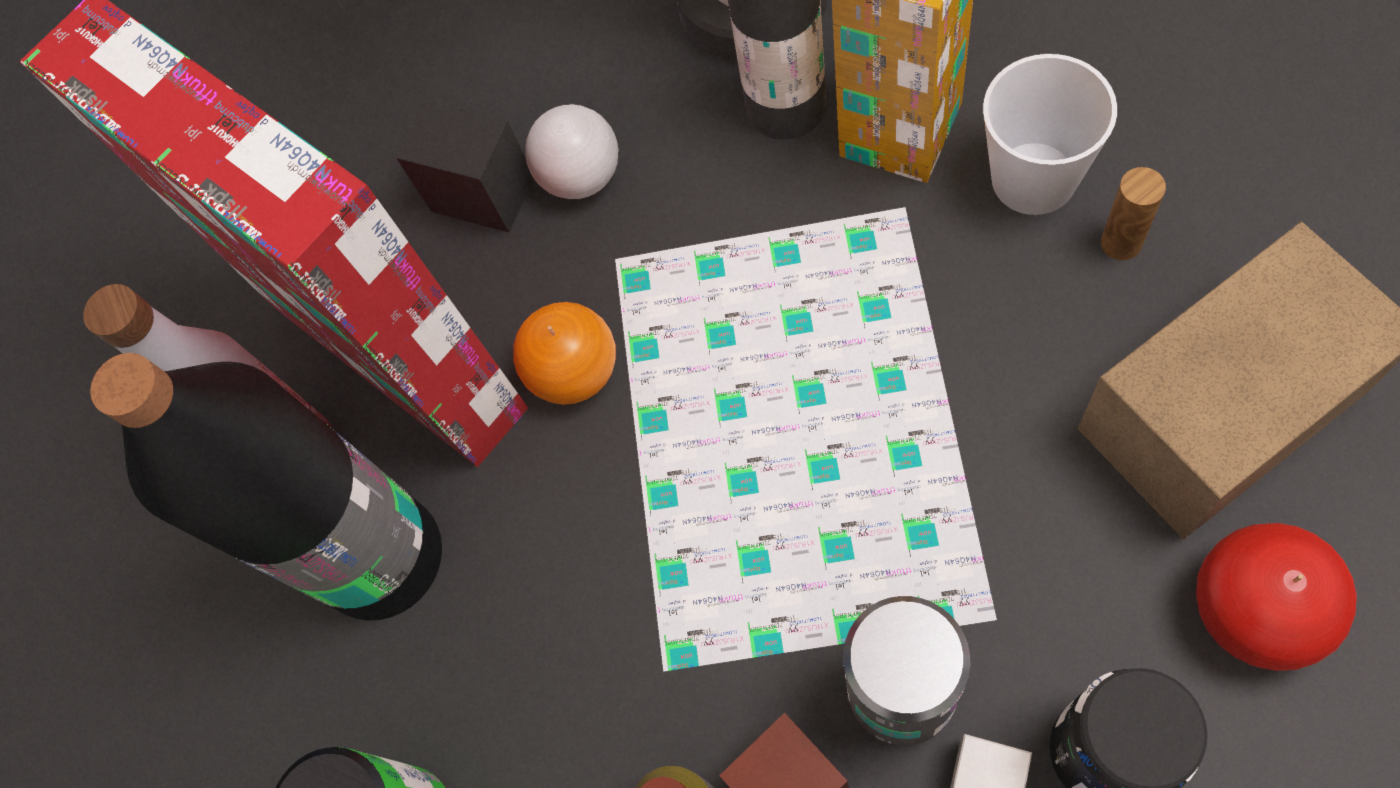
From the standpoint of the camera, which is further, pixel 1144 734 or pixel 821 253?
pixel 821 253

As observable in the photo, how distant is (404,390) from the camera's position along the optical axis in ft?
2.376

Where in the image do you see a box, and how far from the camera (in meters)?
(1243, 378), 0.717 meters

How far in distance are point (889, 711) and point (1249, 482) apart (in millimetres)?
275

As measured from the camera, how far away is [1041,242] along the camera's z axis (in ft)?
2.833

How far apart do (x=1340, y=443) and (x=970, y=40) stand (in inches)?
15.14

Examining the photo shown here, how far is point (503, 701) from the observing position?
2.610 feet

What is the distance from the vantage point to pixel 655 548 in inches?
32.25

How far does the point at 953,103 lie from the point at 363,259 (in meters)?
0.450

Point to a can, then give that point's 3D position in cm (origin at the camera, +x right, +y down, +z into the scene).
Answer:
(905, 669), at (10.7, 14.3, 65.1)

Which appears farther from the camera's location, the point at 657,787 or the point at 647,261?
the point at 647,261

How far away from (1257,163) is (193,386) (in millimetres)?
699

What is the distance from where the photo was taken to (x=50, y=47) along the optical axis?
64.8 cm

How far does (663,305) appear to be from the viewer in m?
0.883

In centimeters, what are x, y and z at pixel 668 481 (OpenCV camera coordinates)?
(-2.1, 5.8, 83.5)

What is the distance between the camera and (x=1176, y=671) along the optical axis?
2.459 ft

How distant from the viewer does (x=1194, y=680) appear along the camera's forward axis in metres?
0.746

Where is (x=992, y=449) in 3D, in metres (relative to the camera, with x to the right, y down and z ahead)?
(0.190, 0.036, 0.814)
